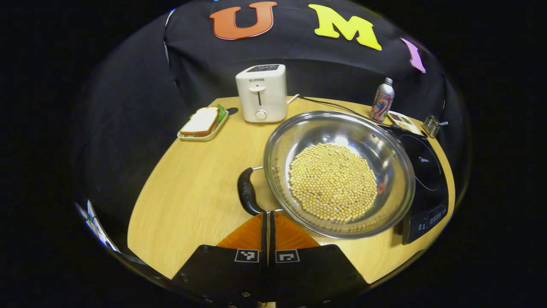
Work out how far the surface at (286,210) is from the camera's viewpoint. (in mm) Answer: 149 millimeters or so.
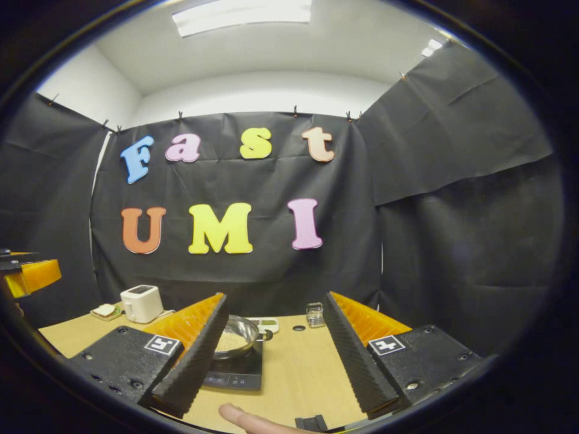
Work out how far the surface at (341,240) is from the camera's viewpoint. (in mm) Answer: 1045 millimeters or so.
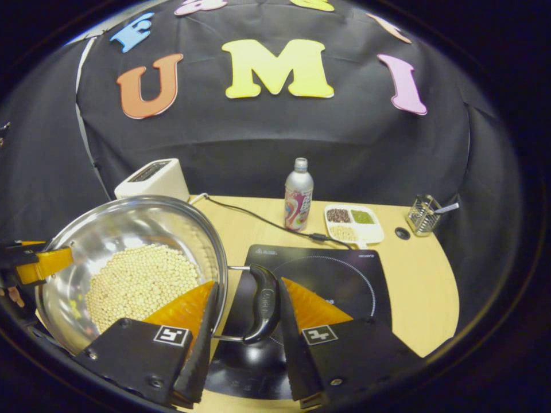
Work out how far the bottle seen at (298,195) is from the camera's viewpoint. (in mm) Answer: 414 millimeters or so.
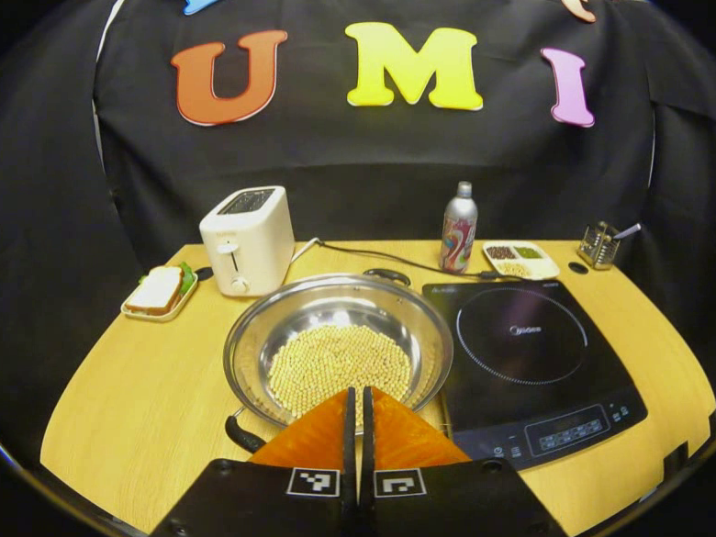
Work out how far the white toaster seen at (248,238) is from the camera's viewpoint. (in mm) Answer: 426 millimeters or so.
